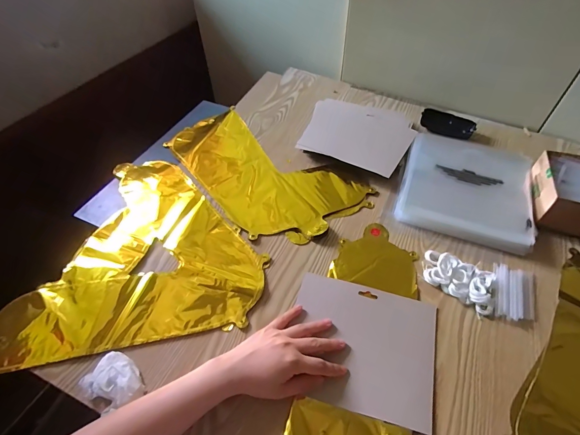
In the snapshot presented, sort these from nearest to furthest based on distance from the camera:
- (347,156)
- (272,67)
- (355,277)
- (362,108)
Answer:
(355,277) < (347,156) < (362,108) < (272,67)

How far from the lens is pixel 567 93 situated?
0.671 meters

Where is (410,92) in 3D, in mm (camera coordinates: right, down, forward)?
(298, -306, 820)

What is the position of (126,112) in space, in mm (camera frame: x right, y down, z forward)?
(-518, -333, 1092)

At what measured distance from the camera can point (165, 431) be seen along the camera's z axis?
344 millimetres

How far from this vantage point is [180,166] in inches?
26.07

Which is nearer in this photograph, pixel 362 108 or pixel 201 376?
pixel 201 376

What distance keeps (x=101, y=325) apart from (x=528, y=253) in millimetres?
647

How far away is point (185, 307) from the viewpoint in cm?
46.9

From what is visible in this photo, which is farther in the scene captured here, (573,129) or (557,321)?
(573,129)

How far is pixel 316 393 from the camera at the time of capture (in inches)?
15.58

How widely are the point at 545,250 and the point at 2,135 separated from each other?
3.739ft

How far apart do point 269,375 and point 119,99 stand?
100.9cm

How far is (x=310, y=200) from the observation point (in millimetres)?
592

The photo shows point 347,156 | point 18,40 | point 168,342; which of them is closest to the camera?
point 168,342

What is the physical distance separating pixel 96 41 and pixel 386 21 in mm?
855

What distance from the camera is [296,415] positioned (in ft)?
1.237

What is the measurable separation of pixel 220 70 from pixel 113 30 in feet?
1.094

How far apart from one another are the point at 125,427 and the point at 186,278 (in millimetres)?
203

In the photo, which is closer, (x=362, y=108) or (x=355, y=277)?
(x=355, y=277)

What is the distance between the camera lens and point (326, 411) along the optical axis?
0.383 meters

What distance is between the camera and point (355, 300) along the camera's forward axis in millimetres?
474

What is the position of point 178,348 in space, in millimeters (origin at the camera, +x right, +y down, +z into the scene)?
(-146, 173, 439)
